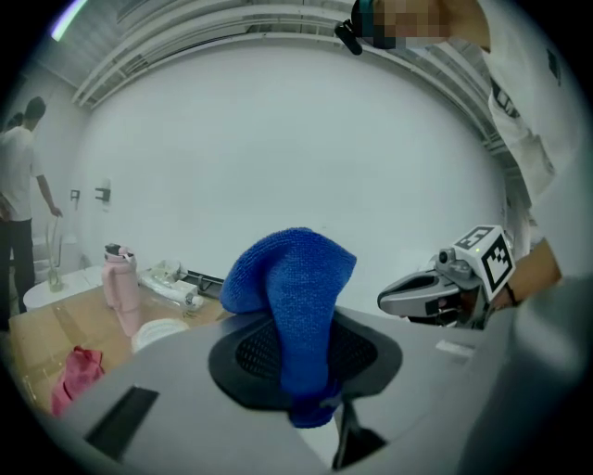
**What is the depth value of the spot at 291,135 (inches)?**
25.0

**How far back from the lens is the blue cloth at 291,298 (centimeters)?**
7.9

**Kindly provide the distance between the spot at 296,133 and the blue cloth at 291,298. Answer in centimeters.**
80.1

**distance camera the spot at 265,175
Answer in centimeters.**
64.5

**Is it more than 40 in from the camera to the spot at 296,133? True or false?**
False.

